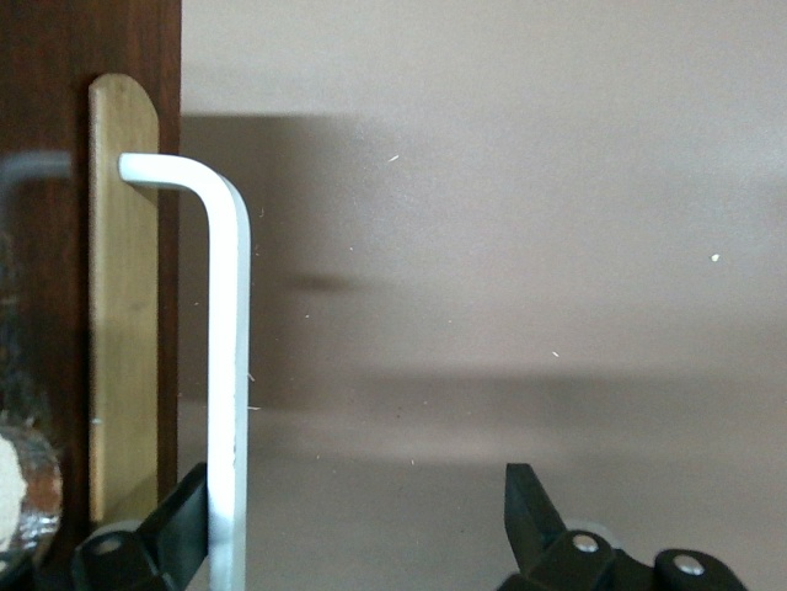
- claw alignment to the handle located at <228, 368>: 1.4 inches to the left; 1.9 inches up.
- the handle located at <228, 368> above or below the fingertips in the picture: Above.
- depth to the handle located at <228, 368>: 5.0 inches.
